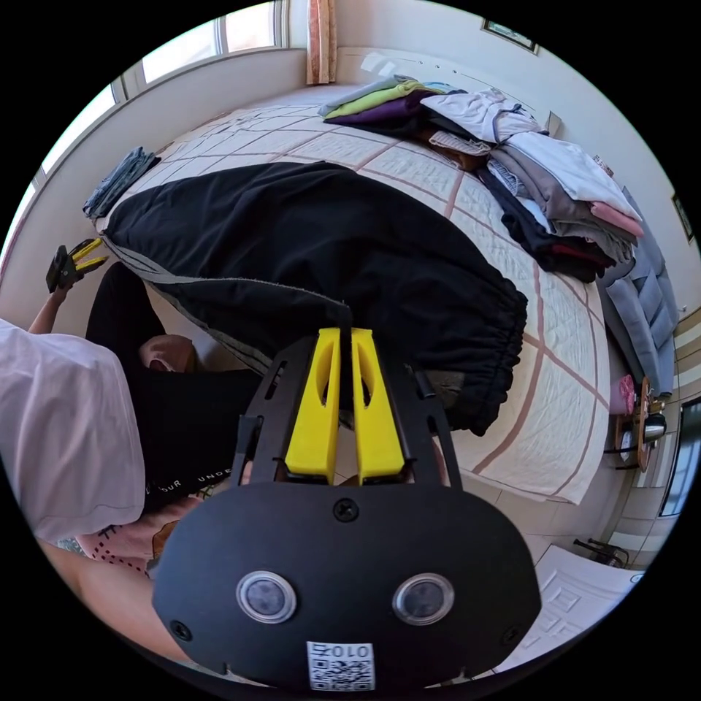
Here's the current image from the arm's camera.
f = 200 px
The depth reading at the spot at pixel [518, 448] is 7 in.
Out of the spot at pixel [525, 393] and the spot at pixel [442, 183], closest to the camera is the spot at pixel [525, 393].
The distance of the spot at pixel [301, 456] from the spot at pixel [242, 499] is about 1 in.
